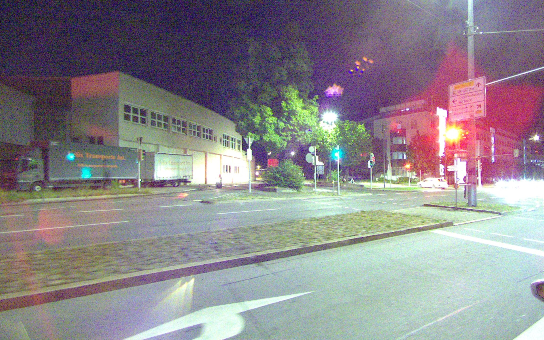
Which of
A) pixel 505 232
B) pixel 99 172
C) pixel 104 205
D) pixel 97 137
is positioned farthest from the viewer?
pixel 97 137

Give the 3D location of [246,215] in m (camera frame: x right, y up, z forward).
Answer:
(-0.96, -1.42, 9.54)

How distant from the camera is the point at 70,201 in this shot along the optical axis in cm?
1335

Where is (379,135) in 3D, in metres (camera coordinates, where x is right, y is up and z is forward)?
(27.80, 9.28, 73.36)

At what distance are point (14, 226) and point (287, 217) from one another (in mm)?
7403

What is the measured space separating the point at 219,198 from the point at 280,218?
19.6 ft

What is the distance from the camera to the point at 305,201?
15.1 meters

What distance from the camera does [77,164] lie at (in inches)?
870

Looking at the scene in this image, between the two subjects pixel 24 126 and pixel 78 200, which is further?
pixel 24 126

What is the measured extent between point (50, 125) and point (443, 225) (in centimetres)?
3740

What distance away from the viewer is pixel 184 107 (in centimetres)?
3904

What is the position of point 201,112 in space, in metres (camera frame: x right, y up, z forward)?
(-11.20, 8.93, 43.27)

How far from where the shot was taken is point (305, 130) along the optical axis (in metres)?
24.7

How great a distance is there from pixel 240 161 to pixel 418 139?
40.1 meters

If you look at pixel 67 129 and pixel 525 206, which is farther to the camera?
pixel 67 129

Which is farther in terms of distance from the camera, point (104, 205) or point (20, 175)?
point (20, 175)

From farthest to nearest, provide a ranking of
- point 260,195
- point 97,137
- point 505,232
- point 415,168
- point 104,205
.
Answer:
point 415,168 > point 97,137 > point 260,195 > point 104,205 > point 505,232

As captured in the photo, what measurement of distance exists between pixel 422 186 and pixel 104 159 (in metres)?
33.5

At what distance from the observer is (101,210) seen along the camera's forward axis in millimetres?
10674

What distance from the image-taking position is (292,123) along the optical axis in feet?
76.8

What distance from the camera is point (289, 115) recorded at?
23.3 meters

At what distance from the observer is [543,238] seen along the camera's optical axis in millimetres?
6654

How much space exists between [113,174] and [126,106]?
1143 cm
